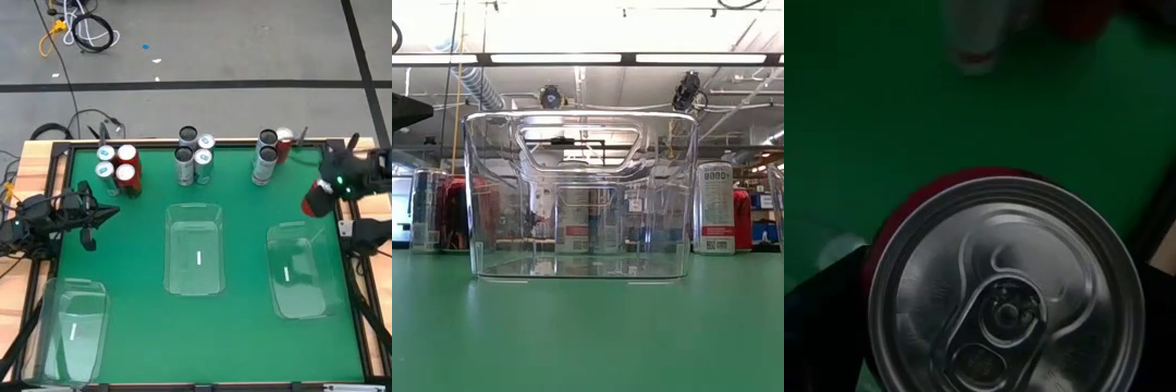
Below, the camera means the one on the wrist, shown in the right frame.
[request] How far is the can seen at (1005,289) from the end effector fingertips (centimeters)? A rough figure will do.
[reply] around 5 centimetres
